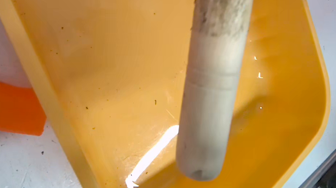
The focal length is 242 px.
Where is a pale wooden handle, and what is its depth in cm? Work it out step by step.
Pixel: (221, 39)
Edge pixels: (192, 24), (247, 31)
Apparent span = √((247 - 192)² + (31 - 24)²) = 55 px
Real span ≈ 2.2 cm
Distance = focal length × real span / apparent span = 242 × 2.2 / 55 = 9.7 cm
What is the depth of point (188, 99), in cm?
10.3
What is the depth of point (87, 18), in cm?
20.3
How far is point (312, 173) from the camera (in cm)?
34.5
